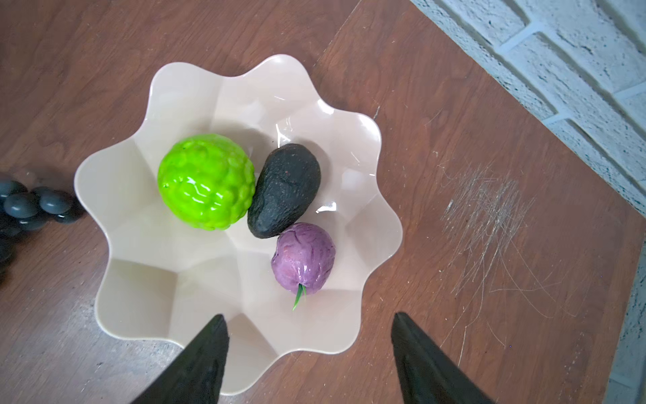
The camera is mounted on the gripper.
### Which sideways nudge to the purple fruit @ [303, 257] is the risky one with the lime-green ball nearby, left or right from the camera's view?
Left.

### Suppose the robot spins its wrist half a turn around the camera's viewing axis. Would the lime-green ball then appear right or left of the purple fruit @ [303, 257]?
Right.

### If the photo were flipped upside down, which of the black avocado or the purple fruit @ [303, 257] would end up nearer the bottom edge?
The black avocado.

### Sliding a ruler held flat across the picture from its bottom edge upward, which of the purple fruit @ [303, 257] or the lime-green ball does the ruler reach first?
The purple fruit.

